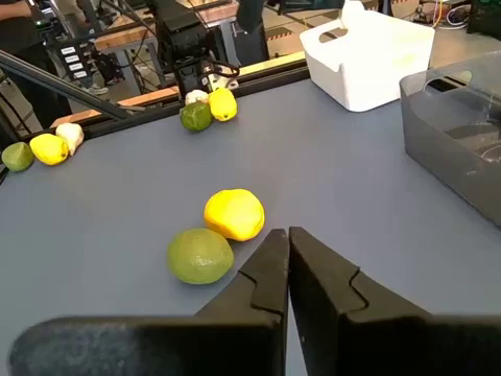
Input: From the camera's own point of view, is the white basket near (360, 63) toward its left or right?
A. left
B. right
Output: B
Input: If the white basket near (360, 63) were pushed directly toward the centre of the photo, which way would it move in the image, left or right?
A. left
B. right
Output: A
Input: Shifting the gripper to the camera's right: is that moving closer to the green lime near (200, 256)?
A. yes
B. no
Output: B
